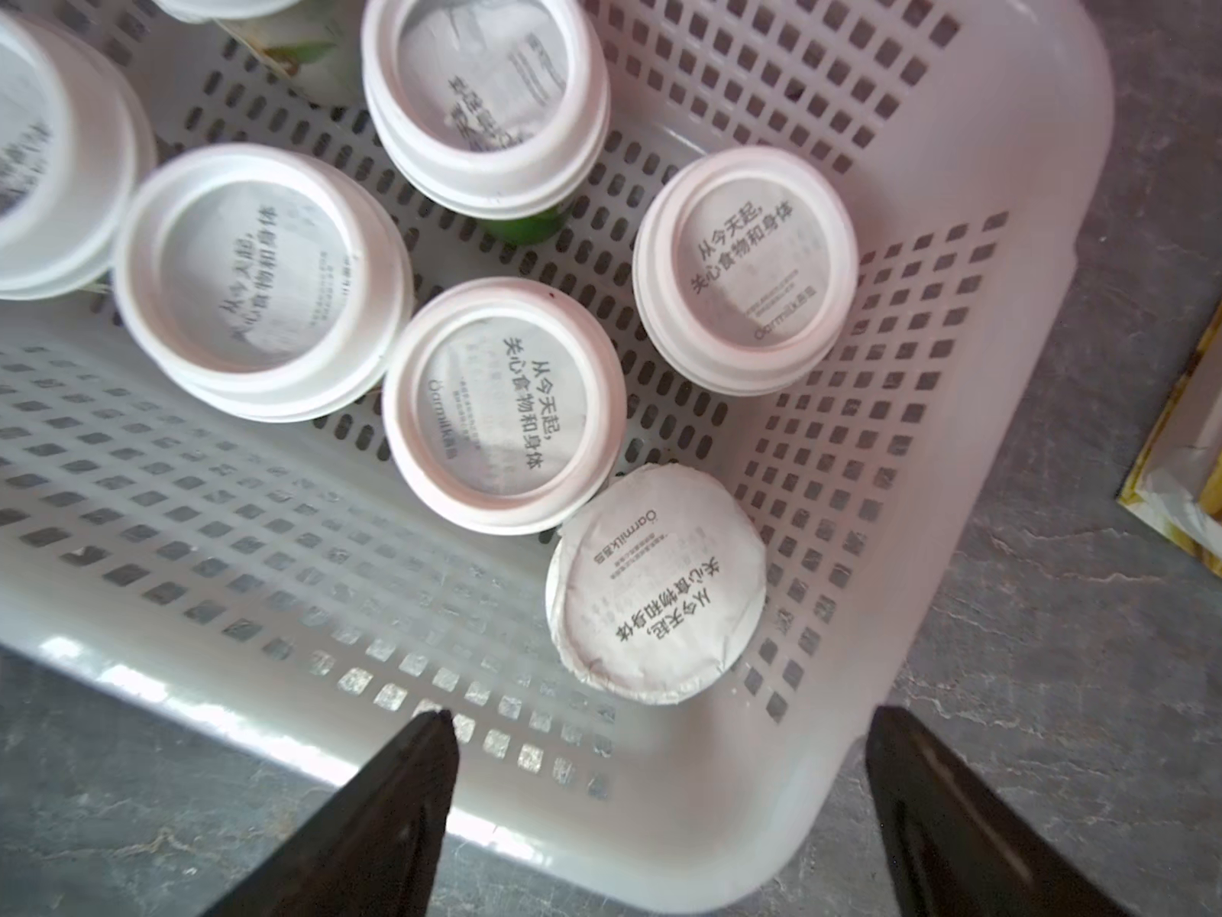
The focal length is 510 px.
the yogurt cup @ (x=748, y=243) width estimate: 2.7 in
